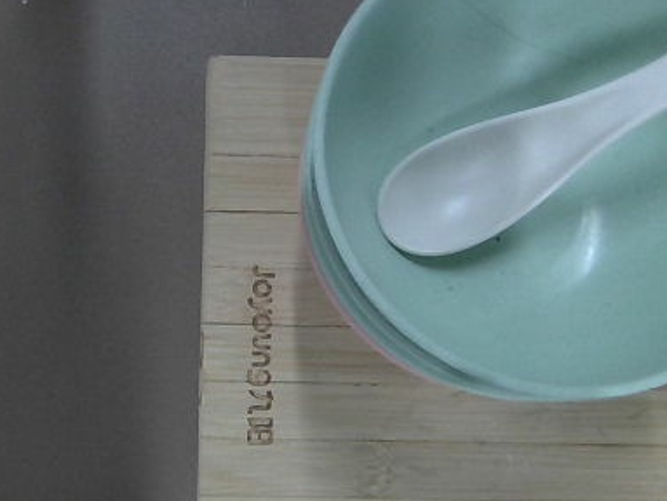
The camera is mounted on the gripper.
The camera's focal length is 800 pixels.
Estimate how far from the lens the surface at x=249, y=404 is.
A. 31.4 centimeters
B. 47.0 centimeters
A
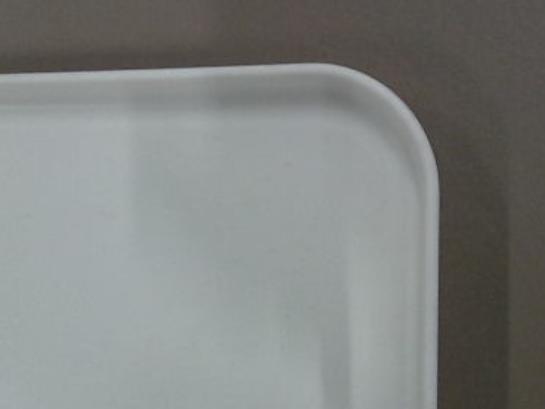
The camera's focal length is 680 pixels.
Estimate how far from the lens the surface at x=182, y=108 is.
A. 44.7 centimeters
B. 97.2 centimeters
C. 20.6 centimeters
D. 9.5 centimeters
C
